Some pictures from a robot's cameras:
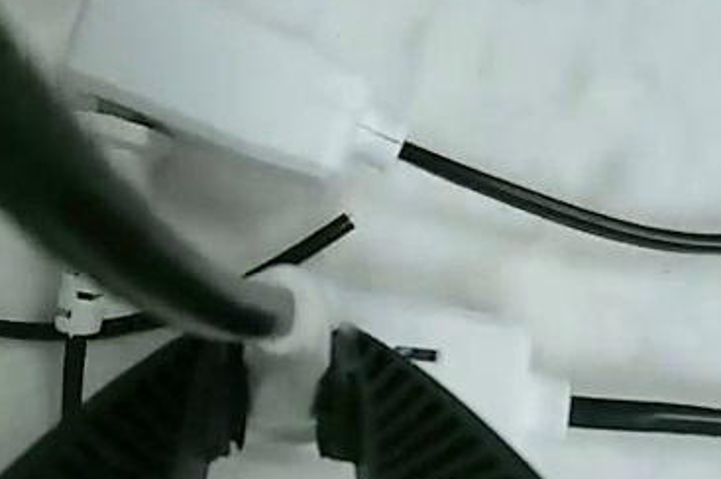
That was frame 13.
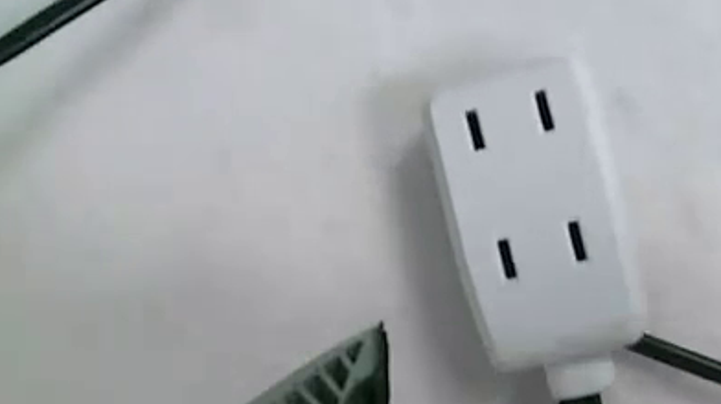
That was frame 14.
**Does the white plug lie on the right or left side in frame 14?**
right

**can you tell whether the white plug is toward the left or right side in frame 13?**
left

